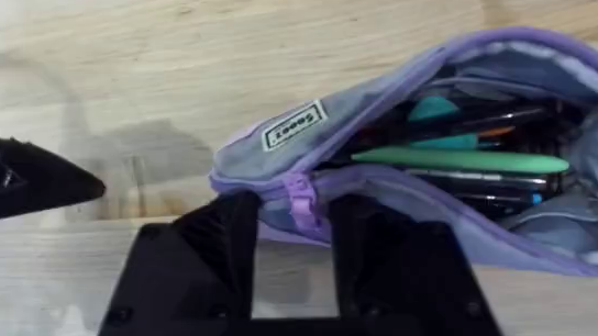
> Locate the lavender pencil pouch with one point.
(418,142)
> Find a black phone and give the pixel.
no black phone visible
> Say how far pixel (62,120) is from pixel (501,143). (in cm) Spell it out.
thirty-one centimetres
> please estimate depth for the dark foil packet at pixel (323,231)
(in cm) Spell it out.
not in frame
